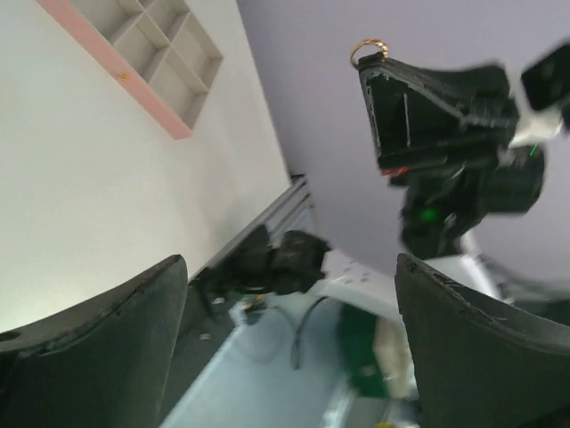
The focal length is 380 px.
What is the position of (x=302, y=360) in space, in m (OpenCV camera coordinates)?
(0.037, 0.309, 0.802)

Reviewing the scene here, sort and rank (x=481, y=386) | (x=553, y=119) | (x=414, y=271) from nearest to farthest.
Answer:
(x=481, y=386) < (x=414, y=271) < (x=553, y=119)

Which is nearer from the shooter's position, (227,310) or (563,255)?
(227,310)

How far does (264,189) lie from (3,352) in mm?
678

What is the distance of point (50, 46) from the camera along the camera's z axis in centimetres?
39.2

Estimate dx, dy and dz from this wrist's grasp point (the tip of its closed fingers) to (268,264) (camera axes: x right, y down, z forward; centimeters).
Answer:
(-2.6, 5.5, 41.1)

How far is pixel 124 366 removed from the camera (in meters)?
0.09

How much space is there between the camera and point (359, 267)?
558 millimetres

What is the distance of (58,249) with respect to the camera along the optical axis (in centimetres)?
38.3

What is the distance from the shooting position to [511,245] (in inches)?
29.72

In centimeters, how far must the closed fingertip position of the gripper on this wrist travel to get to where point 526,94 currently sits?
24.7

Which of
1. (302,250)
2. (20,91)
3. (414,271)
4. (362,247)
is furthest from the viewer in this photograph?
(362,247)

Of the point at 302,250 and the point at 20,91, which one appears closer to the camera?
the point at 20,91

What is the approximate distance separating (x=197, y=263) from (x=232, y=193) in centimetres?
14.2

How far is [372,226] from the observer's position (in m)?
0.86

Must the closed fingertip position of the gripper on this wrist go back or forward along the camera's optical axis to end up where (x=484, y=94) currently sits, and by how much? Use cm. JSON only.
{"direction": "forward", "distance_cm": 11.2}

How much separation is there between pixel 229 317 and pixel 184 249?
0.461 ft

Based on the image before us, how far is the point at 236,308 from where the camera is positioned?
2.022ft

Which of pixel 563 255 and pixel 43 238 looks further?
pixel 563 255

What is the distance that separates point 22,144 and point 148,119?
0.528 feet

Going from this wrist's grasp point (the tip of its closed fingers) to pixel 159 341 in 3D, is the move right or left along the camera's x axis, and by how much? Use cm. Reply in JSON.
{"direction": "left", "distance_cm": 4.0}

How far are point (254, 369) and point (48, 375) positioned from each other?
2.065 feet

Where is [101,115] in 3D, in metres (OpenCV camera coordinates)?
(-0.208, -0.112, 0.438)

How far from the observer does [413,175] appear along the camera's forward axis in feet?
0.92

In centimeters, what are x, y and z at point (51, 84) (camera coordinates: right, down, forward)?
(-23.7, -13.1, 39.0)

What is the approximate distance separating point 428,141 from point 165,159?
1.188 ft

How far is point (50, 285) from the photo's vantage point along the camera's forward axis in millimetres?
373
